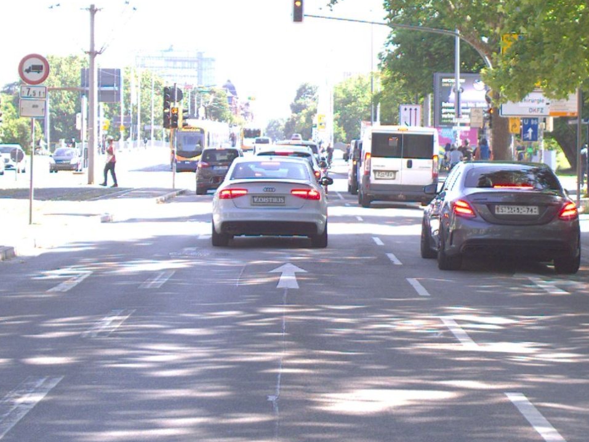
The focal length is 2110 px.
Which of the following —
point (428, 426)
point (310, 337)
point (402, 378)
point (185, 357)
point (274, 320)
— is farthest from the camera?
point (274, 320)

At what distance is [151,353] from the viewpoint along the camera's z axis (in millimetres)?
15999

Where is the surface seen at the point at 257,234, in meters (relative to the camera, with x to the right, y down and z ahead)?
(-0.56, 0.20, 32.01)

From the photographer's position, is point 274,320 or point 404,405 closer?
point 404,405

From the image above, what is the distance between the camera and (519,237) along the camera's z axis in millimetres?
26149

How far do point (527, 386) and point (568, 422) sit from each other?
5.82 ft

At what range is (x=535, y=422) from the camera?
39.9 feet

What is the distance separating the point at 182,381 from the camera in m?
14.0

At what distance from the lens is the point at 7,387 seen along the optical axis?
13.5 m

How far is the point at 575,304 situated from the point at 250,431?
36.0 ft

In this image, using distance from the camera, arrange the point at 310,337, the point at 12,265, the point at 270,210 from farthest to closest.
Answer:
the point at 270,210 > the point at 12,265 > the point at 310,337

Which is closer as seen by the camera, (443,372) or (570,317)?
(443,372)

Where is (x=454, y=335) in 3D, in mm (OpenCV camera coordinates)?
(1349, 962, 17767)

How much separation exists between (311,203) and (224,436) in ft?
67.3

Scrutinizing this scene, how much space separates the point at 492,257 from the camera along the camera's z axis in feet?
87.1

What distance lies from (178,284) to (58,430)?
42.5 feet

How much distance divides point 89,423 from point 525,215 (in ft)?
49.8

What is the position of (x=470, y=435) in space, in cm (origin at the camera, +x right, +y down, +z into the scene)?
(96, 117, 1159)

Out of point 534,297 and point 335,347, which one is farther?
point 534,297

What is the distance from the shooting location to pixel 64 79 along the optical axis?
127 feet

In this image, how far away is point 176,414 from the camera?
1222 centimetres

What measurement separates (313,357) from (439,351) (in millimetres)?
1299

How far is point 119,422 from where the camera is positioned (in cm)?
1183
